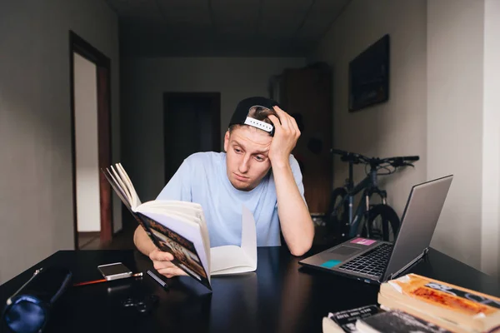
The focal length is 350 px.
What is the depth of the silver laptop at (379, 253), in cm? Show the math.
Opposite edges: (313, 267), (453, 175)
Actual size across the view ≈ 42.2 cm
Size in the image = sqrt((453 - 313)^2 + (267 - 175)^2) = 168 px
Depth = focal length * actual size / size in the image = 350 * 42.2 / 168 = 87.9 cm
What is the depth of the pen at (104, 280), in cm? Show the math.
Opposite edges: (73, 284), (143, 274)
Actual size across the view ≈ 17.1 cm
Size in the image = sqrt((143 - 73)^2 + (284 - 274)^2) = 71 px
Depth = focal length * actual size / size in the image = 350 * 17.1 / 71 = 84.3 cm
